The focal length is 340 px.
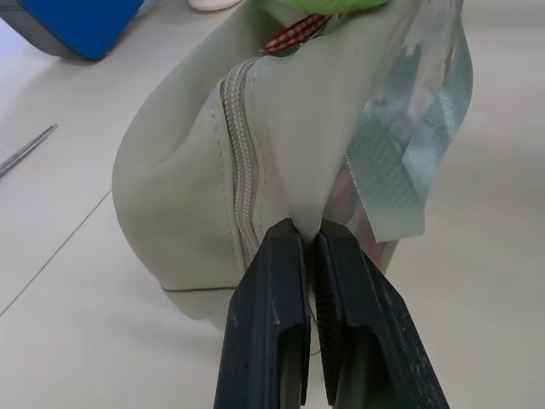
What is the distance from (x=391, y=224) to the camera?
0.136 meters

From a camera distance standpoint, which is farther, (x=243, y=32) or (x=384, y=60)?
(x=243, y=32)

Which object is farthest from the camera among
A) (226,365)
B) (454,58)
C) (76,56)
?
(76,56)

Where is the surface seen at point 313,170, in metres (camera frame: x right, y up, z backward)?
(0.011, 0.010, -0.092)

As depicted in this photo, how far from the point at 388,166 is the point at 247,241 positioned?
0.061 m

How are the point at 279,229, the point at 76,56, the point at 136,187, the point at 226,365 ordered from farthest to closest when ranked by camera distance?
the point at 76,56 → the point at 136,187 → the point at 279,229 → the point at 226,365

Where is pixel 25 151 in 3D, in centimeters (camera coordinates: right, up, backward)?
(-27.8, 6.2, -37.2)

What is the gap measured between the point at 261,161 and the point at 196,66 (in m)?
0.066

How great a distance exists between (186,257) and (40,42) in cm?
49.3

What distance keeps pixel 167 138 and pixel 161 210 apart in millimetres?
27

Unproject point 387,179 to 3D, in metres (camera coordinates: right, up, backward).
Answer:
(0.043, 0.010, -0.128)

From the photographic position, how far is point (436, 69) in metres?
0.171

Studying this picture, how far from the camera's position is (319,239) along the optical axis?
84 mm

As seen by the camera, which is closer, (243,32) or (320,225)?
(320,225)

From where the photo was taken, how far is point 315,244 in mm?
88

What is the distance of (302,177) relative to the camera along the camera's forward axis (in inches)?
3.66

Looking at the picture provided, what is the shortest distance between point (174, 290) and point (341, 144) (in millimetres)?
109

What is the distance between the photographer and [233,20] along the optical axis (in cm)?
15.2

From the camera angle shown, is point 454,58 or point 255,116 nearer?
point 255,116

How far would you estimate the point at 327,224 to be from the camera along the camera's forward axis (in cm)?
9.1

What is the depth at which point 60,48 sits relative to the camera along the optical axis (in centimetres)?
44.6

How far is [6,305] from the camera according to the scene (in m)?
0.255

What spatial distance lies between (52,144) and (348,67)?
15.17 inches
